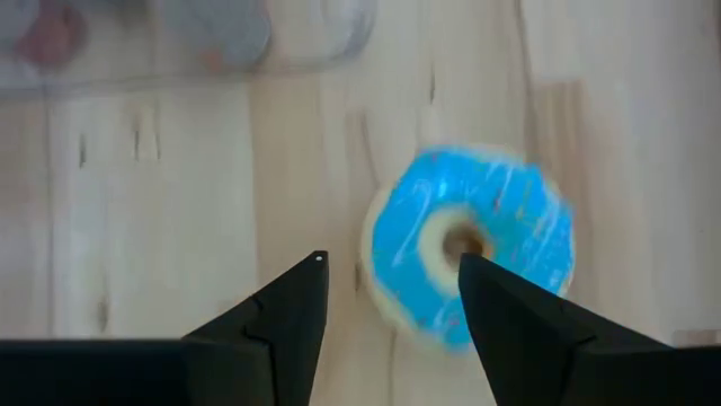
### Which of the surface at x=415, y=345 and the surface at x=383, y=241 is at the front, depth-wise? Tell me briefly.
The surface at x=383, y=241, it seems.

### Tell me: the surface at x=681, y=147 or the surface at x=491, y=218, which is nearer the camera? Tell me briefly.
The surface at x=491, y=218 is closer to the camera.

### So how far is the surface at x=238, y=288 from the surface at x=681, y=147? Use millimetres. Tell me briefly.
About 213 mm.

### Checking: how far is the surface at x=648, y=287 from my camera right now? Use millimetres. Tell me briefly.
It's about 163 mm away.

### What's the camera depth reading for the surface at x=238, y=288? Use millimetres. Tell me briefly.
167 mm.

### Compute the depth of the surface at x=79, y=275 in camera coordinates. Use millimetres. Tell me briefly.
Somewhere near 169 mm.

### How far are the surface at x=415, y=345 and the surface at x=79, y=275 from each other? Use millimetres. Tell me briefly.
Just about 158 mm.

